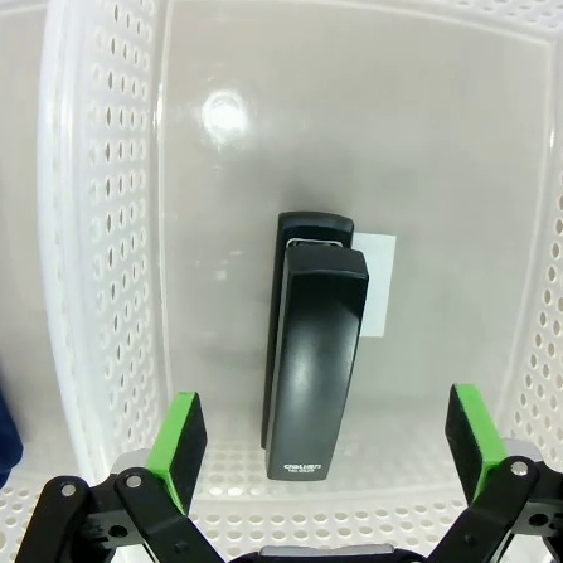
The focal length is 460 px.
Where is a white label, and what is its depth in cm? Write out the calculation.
Position in the image: (378, 247)
Opposite edges: (365, 337), (374, 234)
Span in the image = √((374 − 365)² + (337 − 234)²) = 103 px
True span ≈ 5.0 cm
Distance = focal length × true span ÷ span in the image = 460 × 5.0 ÷ 103 = 22.3 cm
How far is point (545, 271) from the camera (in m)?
0.209
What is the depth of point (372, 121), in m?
0.191
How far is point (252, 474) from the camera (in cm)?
23.1
